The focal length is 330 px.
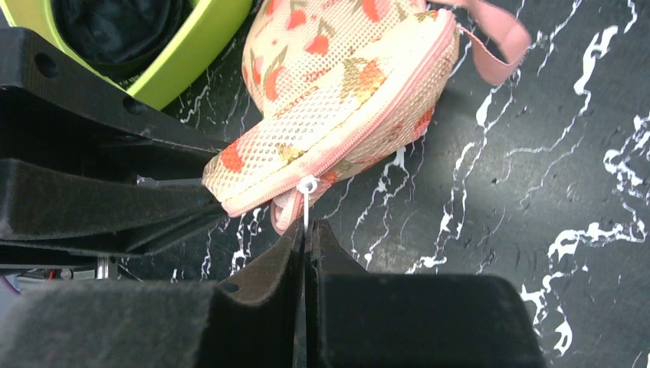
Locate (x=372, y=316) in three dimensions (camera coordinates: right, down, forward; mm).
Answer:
(5, 13, 34)

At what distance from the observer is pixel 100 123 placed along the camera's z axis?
0.120 metres

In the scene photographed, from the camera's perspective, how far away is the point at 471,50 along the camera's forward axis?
0.932ft

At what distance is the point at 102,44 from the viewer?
37.0cm

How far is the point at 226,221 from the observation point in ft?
1.248

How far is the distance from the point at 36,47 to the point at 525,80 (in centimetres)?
30.7

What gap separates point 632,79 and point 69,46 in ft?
1.744

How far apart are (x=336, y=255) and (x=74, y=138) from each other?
0.113 m

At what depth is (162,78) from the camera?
33.2 cm

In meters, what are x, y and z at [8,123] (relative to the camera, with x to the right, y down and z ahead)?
(-0.102, -0.020, 0.106)

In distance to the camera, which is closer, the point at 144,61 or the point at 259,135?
the point at 259,135

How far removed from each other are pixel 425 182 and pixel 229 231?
0.727 ft

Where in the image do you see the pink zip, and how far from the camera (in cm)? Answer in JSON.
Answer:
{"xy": [339, 154], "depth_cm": 13.2}

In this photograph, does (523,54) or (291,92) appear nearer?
(291,92)

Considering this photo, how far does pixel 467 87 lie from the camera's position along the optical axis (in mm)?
286

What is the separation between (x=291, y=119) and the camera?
0.455ft

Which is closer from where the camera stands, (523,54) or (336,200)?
(523,54)

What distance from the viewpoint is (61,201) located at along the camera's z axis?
10.3 cm
